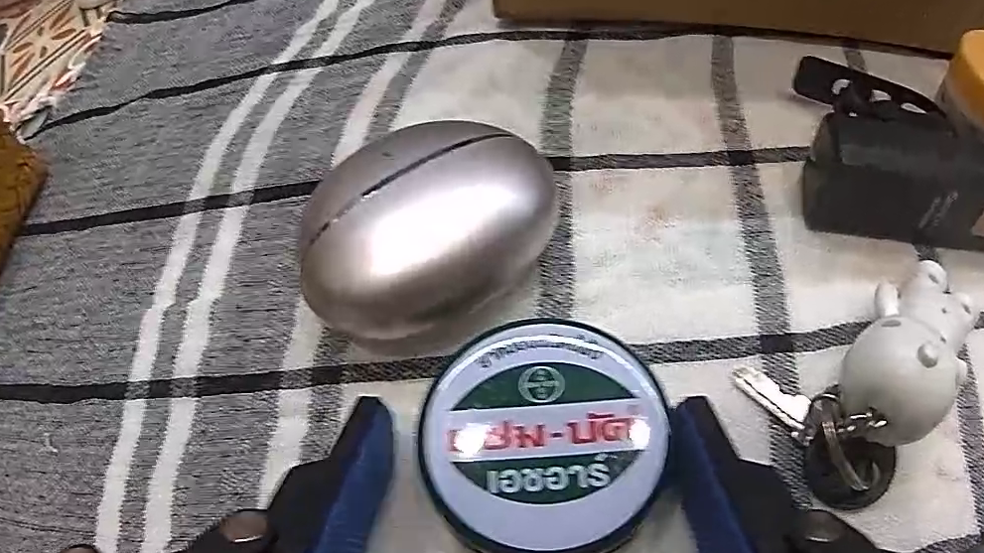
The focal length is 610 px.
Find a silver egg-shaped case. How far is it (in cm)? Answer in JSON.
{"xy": [429, 246], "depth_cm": 12.4}
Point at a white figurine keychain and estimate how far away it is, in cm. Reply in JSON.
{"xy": [906, 355], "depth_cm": 9.8}
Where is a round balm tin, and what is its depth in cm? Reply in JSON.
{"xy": [545, 460], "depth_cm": 10.4}
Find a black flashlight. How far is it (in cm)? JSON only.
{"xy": [915, 187], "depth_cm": 13.1}
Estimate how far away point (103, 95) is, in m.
0.199
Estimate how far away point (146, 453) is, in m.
0.122
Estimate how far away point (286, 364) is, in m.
0.135
